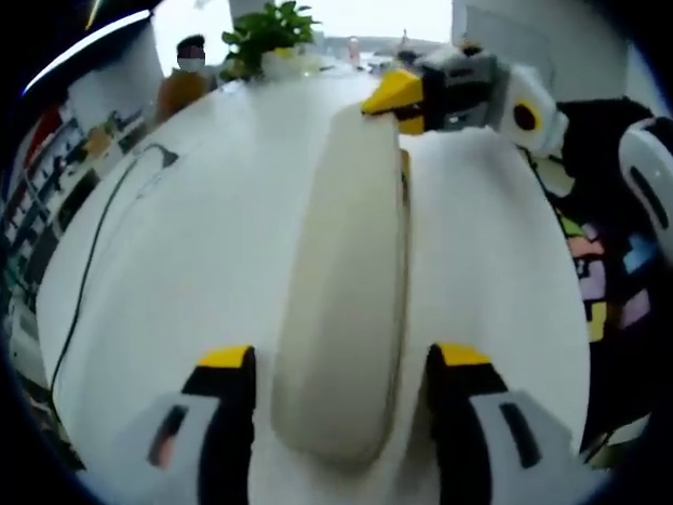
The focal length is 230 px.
What depth would a depth sensor at the camera report for the point at (185, 144)?
(A) 62.6 centimetres
(B) 37.3 centimetres
(C) 104.9 centimetres

(B) 37.3 centimetres

Please report how much more distance separates the camera from the point at (500, 173) than from the point at (485, 203).
(A) 2.7 centimetres
(B) 1.5 centimetres
(C) 0.8 centimetres

(A) 2.7 centimetres

How much further away from here is the point at (362, 85) than the point at (331, 249)?
(A) 35.3 centimetres
(B) 95.5 centimetres
(C) 58.1 centimetres
(D) 21.5 centimetres

(A) 35.3 centimetres

Which object lies further away from the lens, the point at (471, 221) or the point at (304, 371)?
(A) the point at (304, 371)
(B) the point at (471, 221)

(B) the point at (471, 221)

Length of the straight line joining the point at (362, 85) and the point at (471, 221)?
(A) 28.3 centimetres
(B) 50.0 centimetres

(B) 50.0 centimetres

